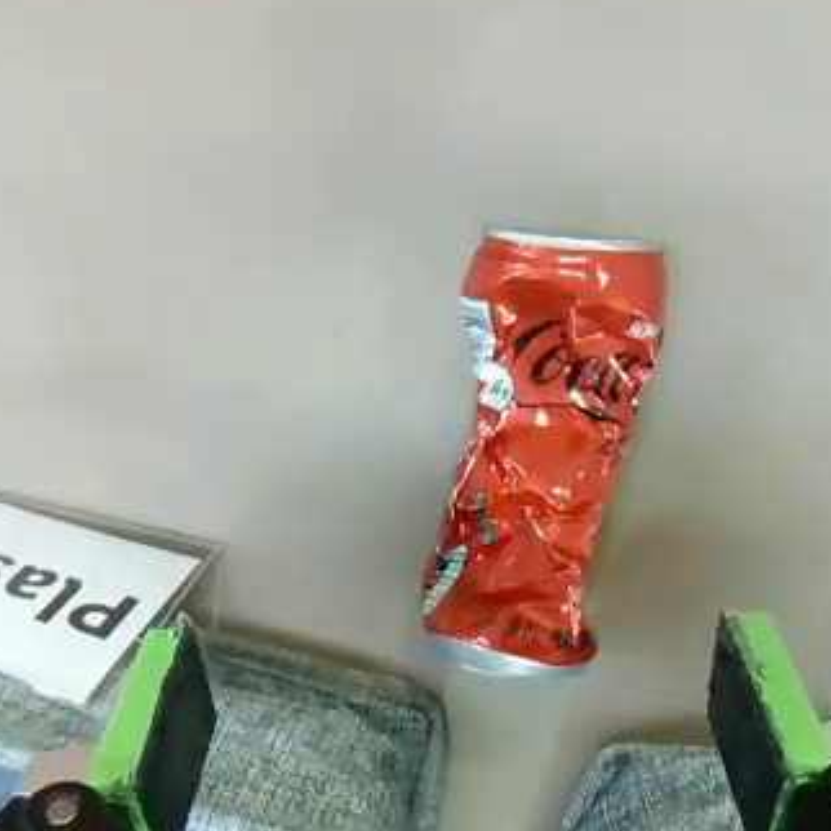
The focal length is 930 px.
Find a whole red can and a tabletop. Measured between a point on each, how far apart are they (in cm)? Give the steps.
Whole red can: at (545, 452), depth ~ 25.2 cm
Tabletop: at (127, 150), depth ~ 29.8 cm
Difference across the image ~ 16.7 cm
Depth difference = 29.8 - 25.2 = 4.6 cm
Distance = sqrt(difference across the image**2 + depth difference**2) = sqrt(16.7**2 + 4.6**2) = 17.3 cm
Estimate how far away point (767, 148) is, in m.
0.267
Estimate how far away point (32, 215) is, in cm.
30.5
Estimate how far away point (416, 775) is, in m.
0.277
